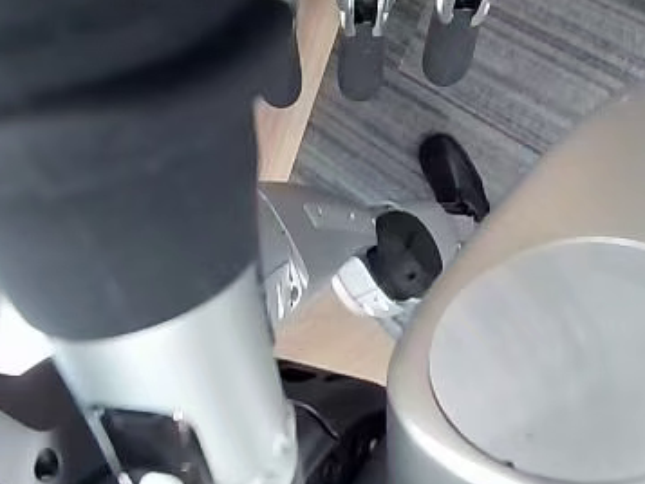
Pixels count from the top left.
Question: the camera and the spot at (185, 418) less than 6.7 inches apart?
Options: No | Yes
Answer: Yes

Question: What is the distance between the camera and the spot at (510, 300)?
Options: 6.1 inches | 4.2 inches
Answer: 4.2 inches

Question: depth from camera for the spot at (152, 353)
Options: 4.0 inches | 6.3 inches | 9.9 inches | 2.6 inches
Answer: 2.6 inches

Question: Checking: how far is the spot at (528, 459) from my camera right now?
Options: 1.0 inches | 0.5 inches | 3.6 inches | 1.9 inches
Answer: 3.6 inches

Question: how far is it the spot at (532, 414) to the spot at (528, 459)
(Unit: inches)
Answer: 0.3 inches

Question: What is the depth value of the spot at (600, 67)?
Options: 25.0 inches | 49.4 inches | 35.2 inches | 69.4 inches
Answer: 25.0 inches

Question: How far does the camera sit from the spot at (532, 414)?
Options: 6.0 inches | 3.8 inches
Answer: 3.8 inches

